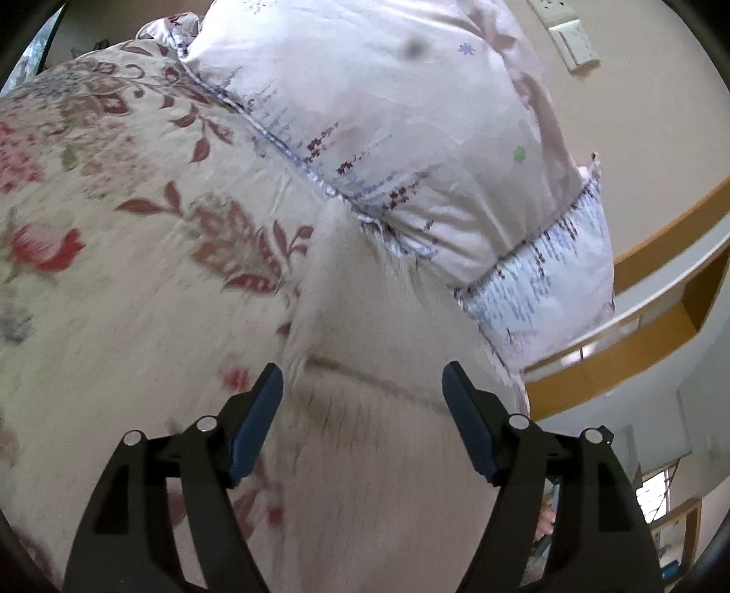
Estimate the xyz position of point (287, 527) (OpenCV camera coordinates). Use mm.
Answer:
(-40, 121, 107)

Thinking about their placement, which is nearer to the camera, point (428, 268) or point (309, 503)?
point (309, 503)

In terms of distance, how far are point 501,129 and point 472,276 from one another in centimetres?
22.4

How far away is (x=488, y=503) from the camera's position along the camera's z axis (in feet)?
0.906

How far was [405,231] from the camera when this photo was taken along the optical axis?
0.339 m

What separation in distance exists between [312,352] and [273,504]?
0.096 metres

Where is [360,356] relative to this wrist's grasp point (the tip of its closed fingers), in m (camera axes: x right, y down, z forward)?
(-0.002, 0.009, 0.079)

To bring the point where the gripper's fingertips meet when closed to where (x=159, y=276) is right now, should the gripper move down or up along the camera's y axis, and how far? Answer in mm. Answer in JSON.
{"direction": "up", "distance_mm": 46}

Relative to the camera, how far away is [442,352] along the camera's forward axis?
345 mm

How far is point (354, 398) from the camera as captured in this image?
189 millimetres

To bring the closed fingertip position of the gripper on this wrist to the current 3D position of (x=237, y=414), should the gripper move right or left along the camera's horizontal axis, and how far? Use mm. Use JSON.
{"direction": "left", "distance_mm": 39}

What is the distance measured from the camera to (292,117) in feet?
0.719

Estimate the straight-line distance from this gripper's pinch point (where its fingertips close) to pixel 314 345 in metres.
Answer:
0.053

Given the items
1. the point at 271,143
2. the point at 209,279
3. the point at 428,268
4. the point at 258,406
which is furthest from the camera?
the point at 428,268

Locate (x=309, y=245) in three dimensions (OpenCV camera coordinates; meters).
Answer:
(-0.047, -0.045, 0.237)

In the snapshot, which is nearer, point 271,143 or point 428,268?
point 271,143

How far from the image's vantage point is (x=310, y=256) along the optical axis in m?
0.216

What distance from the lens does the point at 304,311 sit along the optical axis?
183mm

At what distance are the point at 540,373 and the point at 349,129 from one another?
6.596 ft

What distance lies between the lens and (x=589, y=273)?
17.84 inches

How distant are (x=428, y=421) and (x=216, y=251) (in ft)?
0.764

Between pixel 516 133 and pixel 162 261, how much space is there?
0.347 metres

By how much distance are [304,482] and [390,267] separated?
0.243 meters

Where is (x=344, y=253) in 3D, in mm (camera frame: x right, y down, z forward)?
(-17, -39, 245)

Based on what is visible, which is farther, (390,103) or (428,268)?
(428,268)

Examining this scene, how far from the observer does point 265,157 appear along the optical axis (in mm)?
239

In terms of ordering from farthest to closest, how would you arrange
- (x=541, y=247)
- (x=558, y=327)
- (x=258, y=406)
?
1. (x=558, y=327)
2. (x=541, y=247)
3. (x=258, y=406)
